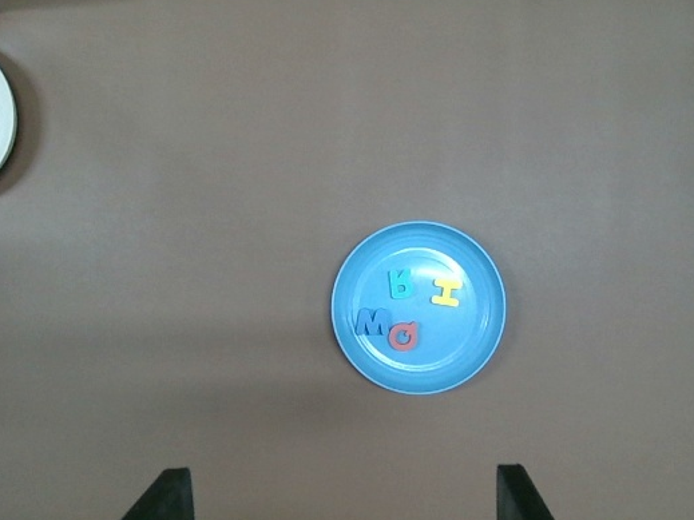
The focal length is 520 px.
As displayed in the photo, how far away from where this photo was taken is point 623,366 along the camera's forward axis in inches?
22.68

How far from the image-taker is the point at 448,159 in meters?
0.61

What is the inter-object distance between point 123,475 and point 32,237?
315 mm

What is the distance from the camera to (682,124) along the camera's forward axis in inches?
22.73

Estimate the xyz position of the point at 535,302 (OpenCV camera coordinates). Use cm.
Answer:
(22.0, 5.0, 59.0)

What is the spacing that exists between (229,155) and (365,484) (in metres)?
0.43

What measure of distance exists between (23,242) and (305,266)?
0.35 metres

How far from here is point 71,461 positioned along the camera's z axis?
0.65 metres

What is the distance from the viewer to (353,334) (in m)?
0.60

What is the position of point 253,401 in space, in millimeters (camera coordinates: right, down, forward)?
(-112, 171, 624)

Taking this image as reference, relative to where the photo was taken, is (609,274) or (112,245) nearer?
(609,274)

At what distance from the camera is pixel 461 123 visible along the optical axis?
606 millimetres

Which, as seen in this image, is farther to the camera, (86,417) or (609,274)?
(86,417)

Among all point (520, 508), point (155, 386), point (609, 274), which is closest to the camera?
point (520, 508)

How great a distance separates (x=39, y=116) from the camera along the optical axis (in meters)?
0.67

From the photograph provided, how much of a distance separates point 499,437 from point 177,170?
0.50 m

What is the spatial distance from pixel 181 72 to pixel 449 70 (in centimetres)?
32.3

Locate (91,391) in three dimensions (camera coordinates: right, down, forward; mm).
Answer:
(-314, 162, 648)

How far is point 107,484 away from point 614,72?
78.5 cm

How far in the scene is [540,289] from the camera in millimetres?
590

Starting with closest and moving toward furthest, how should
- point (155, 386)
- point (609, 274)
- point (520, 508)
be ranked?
1. point (520, 508)
2. point (609, 274)
3. point (155, 386)

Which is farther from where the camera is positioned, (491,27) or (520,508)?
(491,27)

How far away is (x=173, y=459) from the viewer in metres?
0.63
